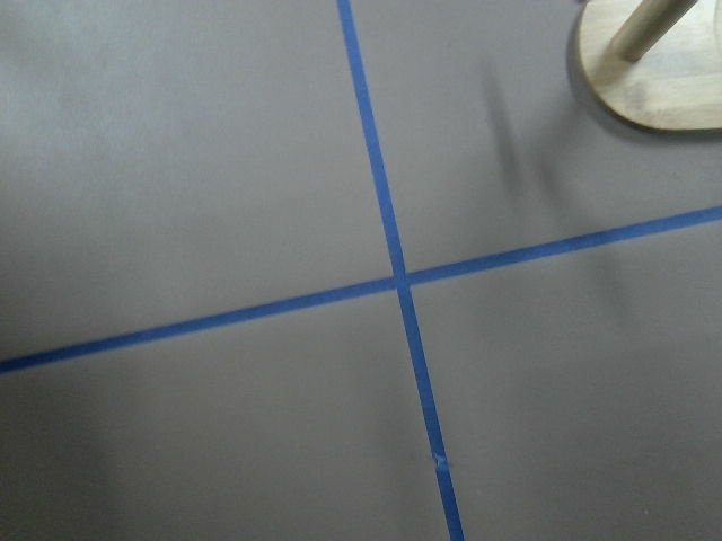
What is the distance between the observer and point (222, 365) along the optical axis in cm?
39.7

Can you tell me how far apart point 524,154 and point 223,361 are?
269mm

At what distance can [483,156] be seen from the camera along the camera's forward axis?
383mm

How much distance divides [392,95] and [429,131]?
3.9cm

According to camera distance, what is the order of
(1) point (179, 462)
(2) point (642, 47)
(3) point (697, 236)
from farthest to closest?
(1) point (179, 462), (3) point (697, 236), (2) point (642, 47)

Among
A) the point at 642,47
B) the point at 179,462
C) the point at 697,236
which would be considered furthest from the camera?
the point at 179,462

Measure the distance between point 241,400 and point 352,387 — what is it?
0.084 meters

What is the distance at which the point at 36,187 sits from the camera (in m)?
0.416

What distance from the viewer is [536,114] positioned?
0.380 meters

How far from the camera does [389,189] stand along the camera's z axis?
38.9 cm

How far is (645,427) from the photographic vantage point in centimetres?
36.6

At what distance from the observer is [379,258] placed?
0.388 meters

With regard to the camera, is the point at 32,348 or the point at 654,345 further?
the point at 32,348

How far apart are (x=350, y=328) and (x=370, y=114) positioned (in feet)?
0.527

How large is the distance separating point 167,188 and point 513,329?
11.08 inches

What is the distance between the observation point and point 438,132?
38.7 centimetres

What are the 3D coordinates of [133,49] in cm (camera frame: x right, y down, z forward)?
(-17.9, -17.7, 41.1)

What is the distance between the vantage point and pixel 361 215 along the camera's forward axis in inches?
15.37

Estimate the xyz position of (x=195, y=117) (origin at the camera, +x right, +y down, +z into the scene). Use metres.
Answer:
(-0.128, -0.120, 0.405)

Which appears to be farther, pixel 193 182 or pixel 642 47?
pixel 193 182

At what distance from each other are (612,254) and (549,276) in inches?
1.80

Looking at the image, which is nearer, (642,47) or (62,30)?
(642,47)

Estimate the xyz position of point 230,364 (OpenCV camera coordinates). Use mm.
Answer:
(-99, 69, 396)
